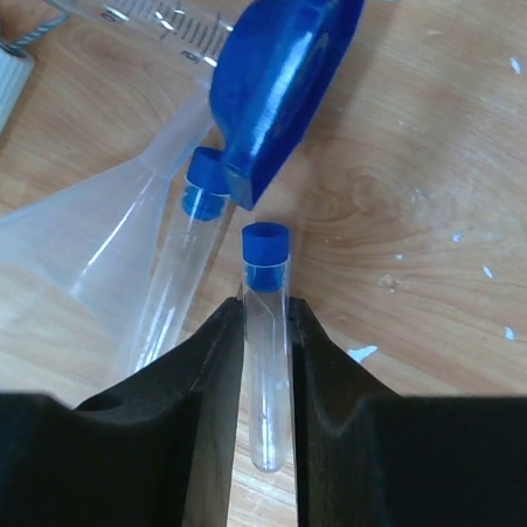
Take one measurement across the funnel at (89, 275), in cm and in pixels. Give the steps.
Actual size ≈ 5.4 cm
Edge pixels: (48, 197), (129, 351)
Size in pixels = √((129 − 48)² + (351 − 197)²) = 174 px
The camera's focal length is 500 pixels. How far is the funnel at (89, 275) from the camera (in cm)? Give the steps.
Depth = focal length × actual size ÷ size in pixels = 500 × 5.4 ÷ 174 = 15.5 cm
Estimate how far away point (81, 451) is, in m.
0.040
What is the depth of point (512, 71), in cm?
12.1
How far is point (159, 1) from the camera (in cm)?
12.5
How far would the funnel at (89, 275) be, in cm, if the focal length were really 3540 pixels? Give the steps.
Depth = focal length × actual size ÷ size in pixels = 3540 × 5.4 ÷ 174 = 109.9 cm
